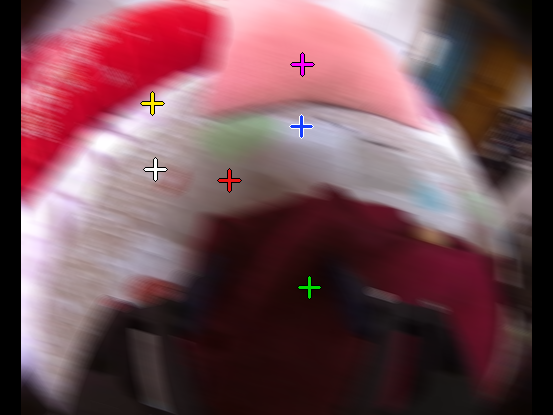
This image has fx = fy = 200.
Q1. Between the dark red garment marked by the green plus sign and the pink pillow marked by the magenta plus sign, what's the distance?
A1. 9 in

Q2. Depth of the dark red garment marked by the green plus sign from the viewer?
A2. 4 in

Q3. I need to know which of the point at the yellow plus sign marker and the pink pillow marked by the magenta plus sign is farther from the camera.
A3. the point at the yellow plus sign marker

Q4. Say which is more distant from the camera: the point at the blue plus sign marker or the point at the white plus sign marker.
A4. the point at the blue plus sign marker

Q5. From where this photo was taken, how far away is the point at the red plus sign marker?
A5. 7 in

